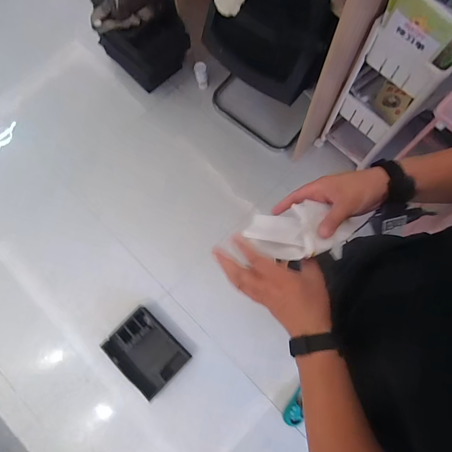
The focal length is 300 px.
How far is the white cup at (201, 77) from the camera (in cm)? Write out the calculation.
Edges: (198, 61), (203, 90)
Actual size ≈ 15.9 cm
Size in pixels = √((203 - 198)² + (90 - 61)²) = 29 px
Depth = focal length × actual size / size in pixels = 300 × 15.9 / 29 = 164.5 cm
